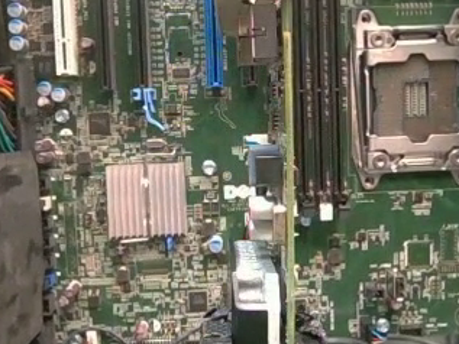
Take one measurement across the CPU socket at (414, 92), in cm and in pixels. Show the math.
Physical size: about 8.3 cm
Edge pixels: (414, 27), (416, 171)
Size in the image = sqrt((416 - 414)^2 + (171 - 27)^2) = 144 px
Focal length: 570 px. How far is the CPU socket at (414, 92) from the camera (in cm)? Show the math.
Distance from the camera = focal length * physical size / size in the image = 570 * 8.3 / 144 = 32.9 cm
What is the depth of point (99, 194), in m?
0.328
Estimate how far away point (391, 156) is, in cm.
33.0
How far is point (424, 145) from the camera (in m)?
0.329
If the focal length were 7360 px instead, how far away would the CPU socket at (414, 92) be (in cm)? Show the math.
Distance from the camera = focal length * physical size / size in the image = 7360 * 8.3 / 144 = 424.2 cm
